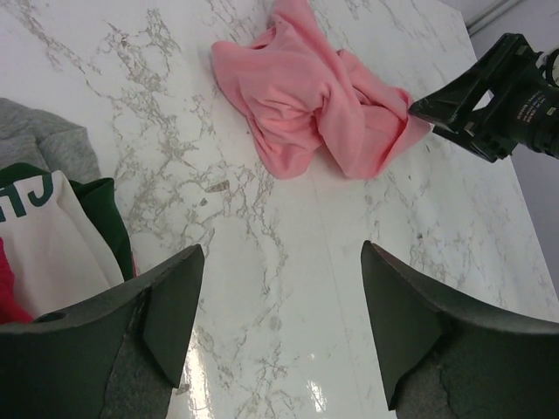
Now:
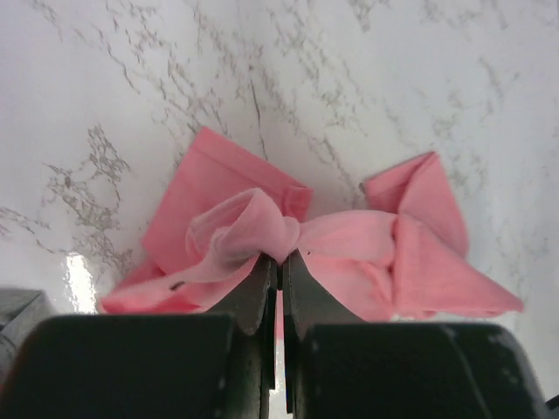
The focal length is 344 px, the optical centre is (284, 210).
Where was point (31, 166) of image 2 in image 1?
[92, 18]
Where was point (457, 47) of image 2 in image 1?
[417, 51]
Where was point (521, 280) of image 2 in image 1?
[498, 239]
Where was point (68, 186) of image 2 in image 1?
[124, 45]
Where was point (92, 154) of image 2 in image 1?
[148, 28]
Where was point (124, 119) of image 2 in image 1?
[178, 12]
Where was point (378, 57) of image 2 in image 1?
[366, 38]
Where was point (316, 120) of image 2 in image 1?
hidden
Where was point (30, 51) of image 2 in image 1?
out of view
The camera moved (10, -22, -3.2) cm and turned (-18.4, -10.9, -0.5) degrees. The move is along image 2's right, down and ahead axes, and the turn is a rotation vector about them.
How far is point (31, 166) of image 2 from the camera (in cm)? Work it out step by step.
Match in image 1: (92, 18)
Lens distortion: small
Corrected for the turn = (92, 18) rotated by (18.4, 10.9, 0.5) degrees = (135, -136)
Shift in y = -136 - 166 = -302 px
Pixels from centre = -136 - 210 = -346 px
Depth = (focal length × move down - pixels from centre × move ahead) / shift = (344 × (-22) - (-346) × (-3.2)) / (-302) = (-7568 - 1107.2) / (-302) = -8675.2 / (-302) = 28.7 cm
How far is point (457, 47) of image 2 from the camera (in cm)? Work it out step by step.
Match in image 1: (417, 51)
Lens distortion: small
Corrected for the turn = (417, 51) rotated by (18.4, 10.9, 0.5) degrees = (552, -145)
Shift in y = -145 - 47 = -192 px
Pixels from centre = -145 - 210 = -355 px
Depth = (focal length × move down - pixels from centre × move ahead) / shift = (344 × (-22) - (-355) × (-3.2)) / (-192) = (-7568 - 1136) / (-192) = -8704 / (-192) = 45.3 cm
